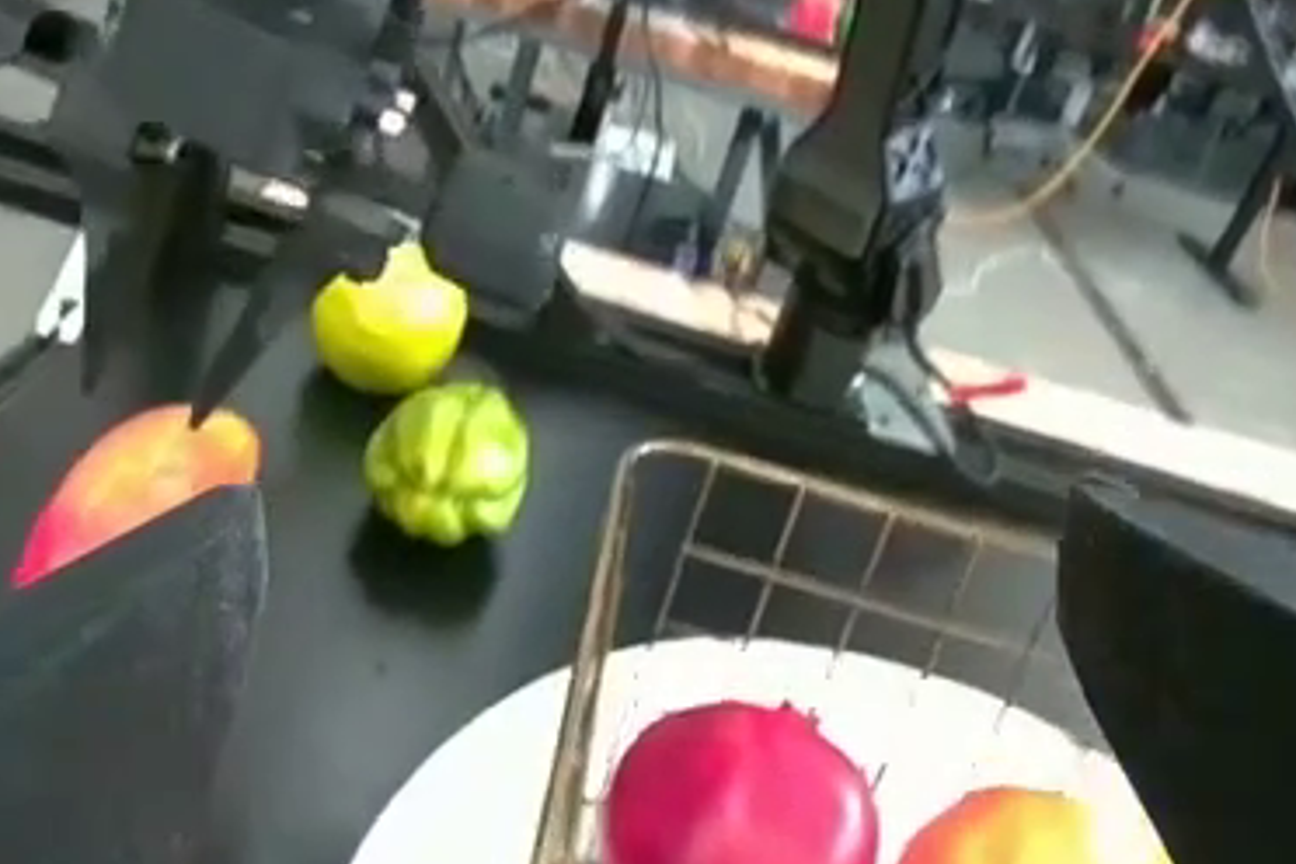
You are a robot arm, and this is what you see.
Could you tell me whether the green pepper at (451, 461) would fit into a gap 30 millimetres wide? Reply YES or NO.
NO
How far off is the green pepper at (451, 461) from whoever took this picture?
Approximately 0.440 metres.
